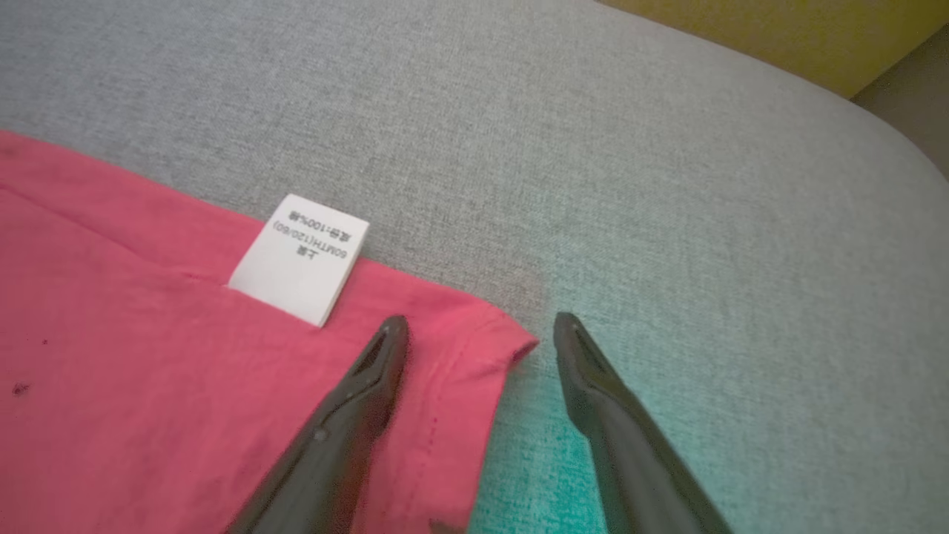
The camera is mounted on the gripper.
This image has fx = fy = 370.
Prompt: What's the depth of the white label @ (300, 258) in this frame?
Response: About 9.9 centimeters

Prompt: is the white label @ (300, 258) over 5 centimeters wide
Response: No

